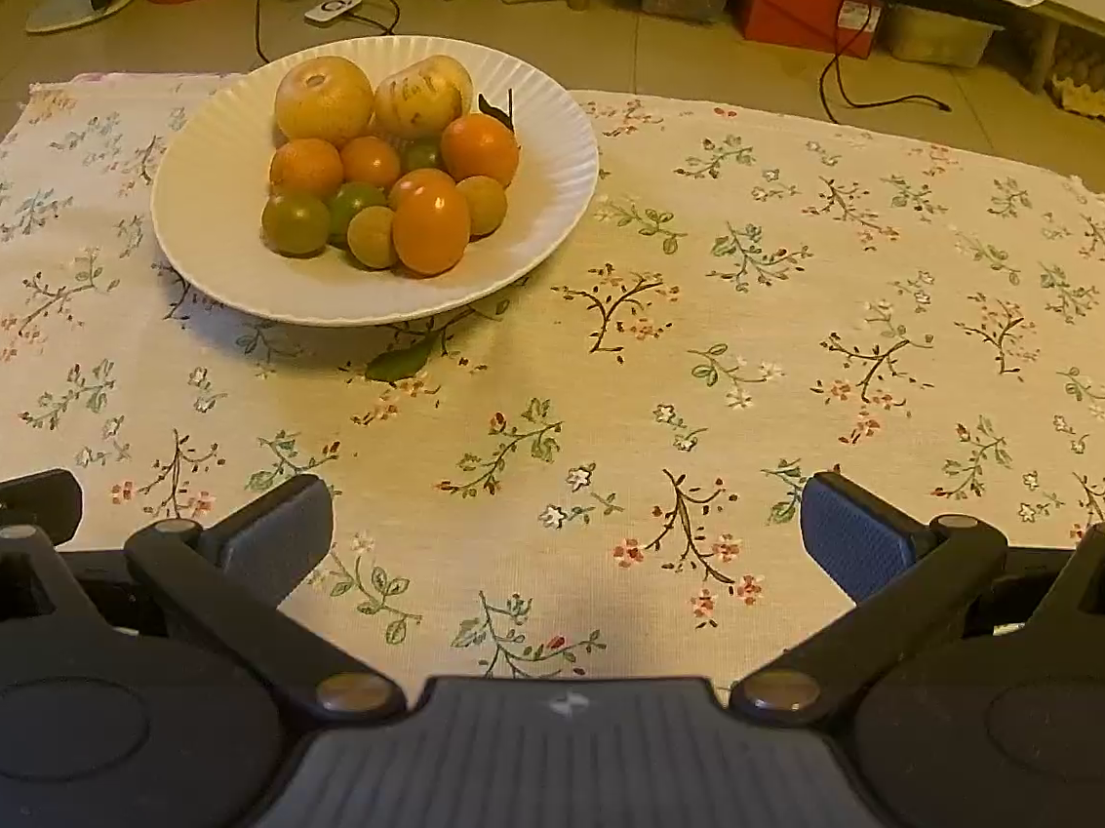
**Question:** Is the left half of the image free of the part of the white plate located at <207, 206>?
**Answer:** no

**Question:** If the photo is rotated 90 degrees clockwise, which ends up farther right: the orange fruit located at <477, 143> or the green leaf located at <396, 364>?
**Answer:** the orange fruit

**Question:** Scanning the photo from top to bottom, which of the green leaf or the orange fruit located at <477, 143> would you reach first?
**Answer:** the orange fruit

